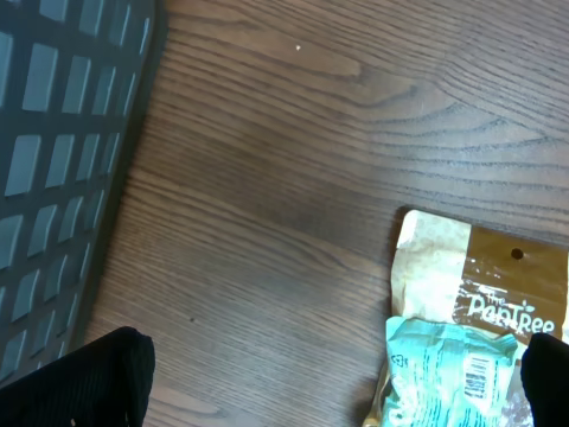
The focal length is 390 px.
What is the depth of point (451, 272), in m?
0.245
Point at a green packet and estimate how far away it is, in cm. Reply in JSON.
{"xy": [451, 363], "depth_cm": 23.5}
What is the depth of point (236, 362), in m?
0.299
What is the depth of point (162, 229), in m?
0.284
